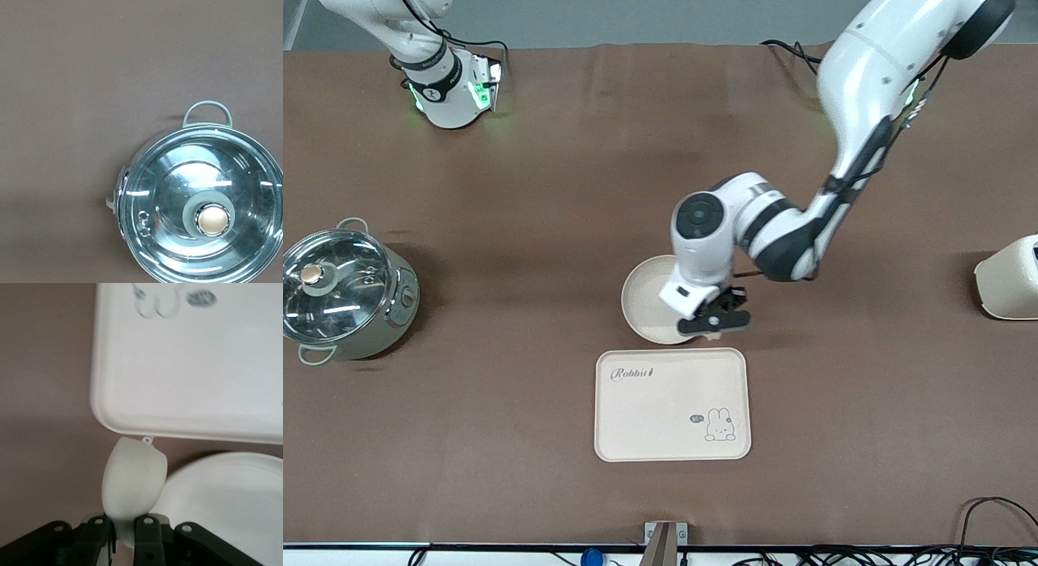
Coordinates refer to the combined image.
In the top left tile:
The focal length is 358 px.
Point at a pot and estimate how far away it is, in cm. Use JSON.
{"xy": [208, 218], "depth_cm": 44.8}
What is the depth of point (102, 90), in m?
0.61
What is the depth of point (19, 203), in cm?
62.3
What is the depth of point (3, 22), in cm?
59.5
